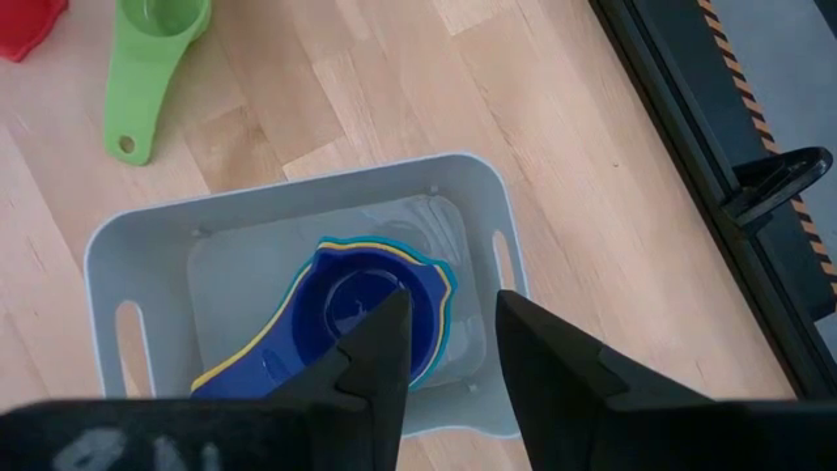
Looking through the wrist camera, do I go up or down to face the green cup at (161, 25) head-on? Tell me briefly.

The answer is up.

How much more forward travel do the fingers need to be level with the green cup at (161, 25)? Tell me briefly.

19.3 centimetres along the approach axis.

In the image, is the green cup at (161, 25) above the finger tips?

Yes.

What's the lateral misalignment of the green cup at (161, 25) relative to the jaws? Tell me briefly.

It's 17.1 centimetres left.

